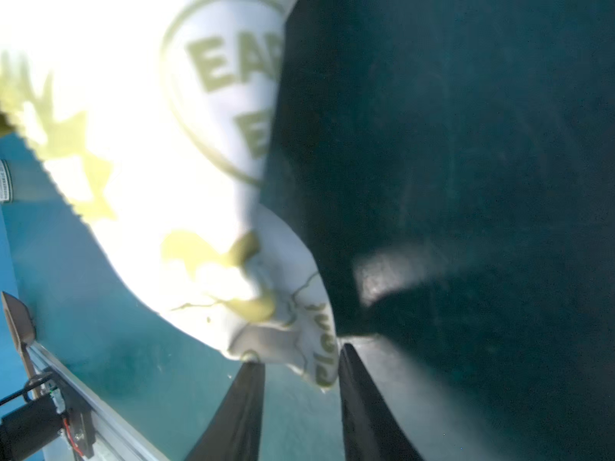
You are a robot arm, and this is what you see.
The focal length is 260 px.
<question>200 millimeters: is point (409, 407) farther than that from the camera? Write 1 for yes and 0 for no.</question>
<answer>0</answer>
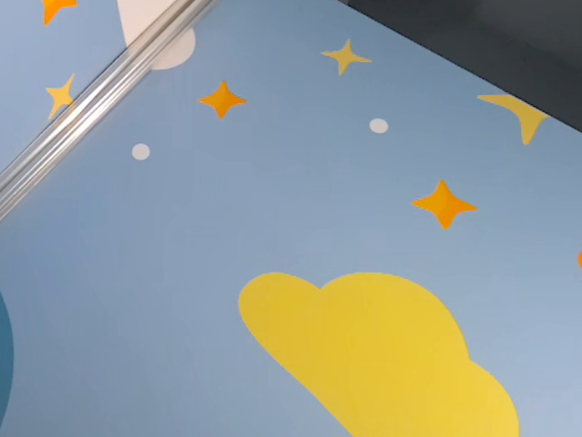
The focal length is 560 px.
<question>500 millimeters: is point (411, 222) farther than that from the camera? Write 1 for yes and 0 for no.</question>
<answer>1</answer>
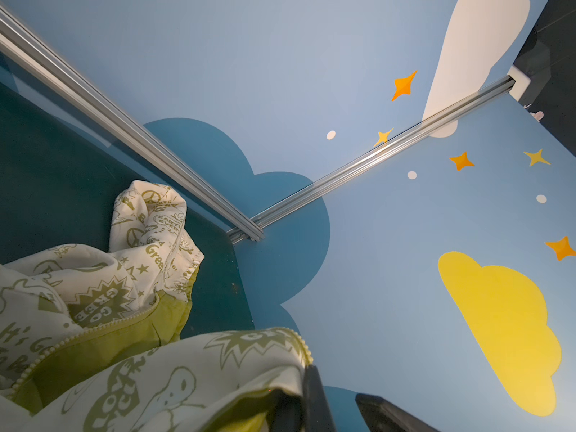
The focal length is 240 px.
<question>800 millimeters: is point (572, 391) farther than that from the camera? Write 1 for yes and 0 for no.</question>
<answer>0</answer>
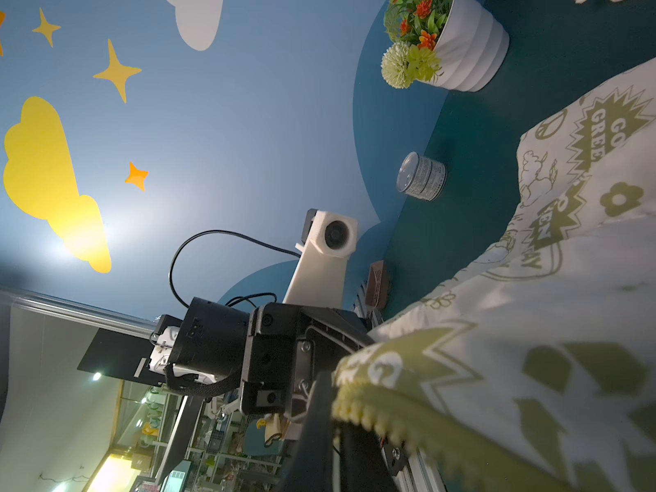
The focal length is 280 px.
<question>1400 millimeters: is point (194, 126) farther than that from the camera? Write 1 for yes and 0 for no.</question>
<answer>0</answer>
